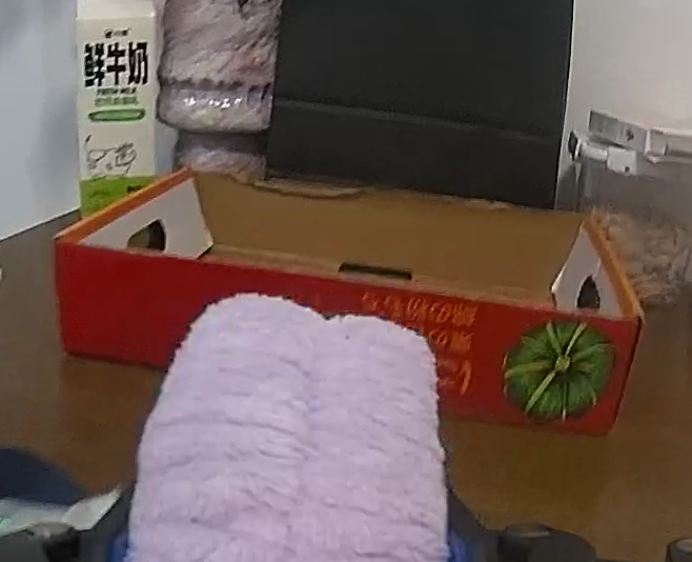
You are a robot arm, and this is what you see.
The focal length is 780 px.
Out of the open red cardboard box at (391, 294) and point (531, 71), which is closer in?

open red cardboard box at (391, 294)

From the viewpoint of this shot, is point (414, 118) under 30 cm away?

Nope

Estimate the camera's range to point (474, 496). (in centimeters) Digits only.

35.3

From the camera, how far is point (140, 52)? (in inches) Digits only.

26.3

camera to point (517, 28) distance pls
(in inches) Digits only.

23.5

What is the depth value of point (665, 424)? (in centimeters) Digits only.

43.1

